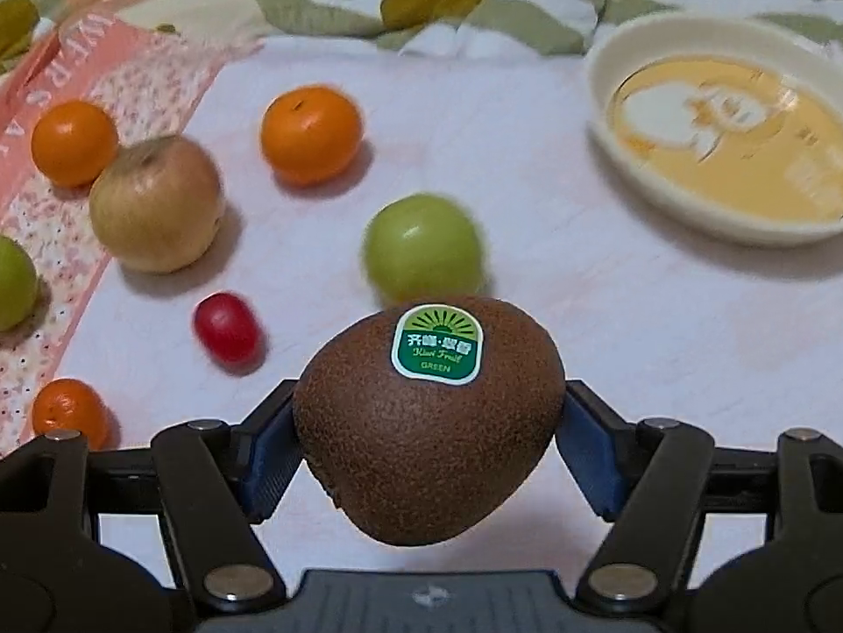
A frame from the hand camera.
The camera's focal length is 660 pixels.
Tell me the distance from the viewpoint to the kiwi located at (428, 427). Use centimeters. 11.3 centimeters
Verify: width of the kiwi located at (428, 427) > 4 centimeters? yes
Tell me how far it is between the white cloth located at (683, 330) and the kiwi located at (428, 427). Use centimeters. 21.0 centimeters
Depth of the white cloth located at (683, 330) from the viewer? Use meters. 0.286 meters
